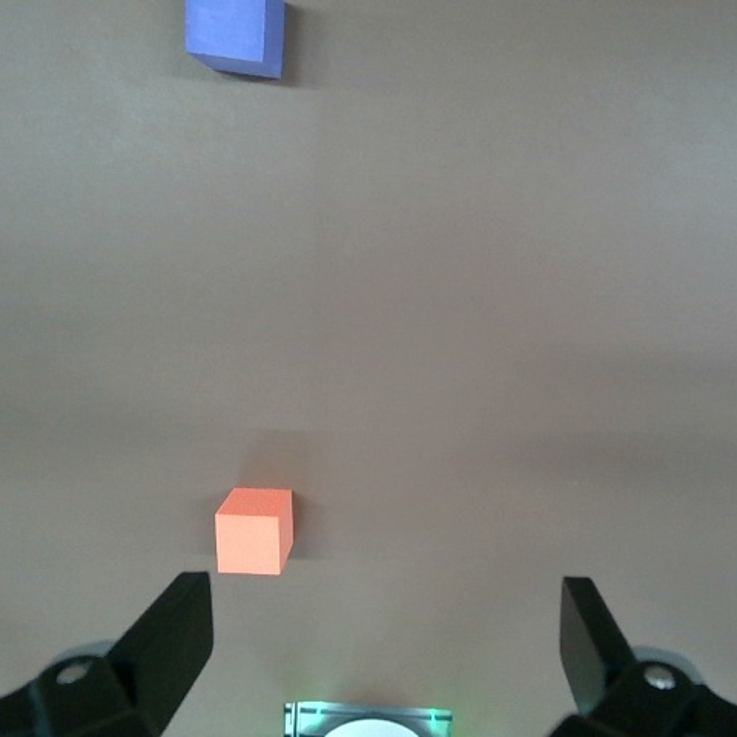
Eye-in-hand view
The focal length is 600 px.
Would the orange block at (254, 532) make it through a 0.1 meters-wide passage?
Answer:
Yes
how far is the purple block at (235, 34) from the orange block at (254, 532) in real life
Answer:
0.423 meters
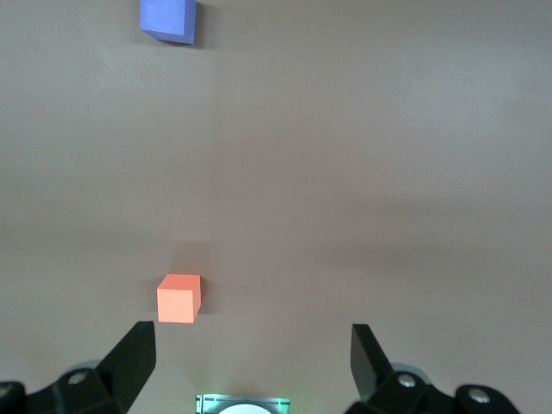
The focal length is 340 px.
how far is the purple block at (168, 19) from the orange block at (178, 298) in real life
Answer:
0.424 meters
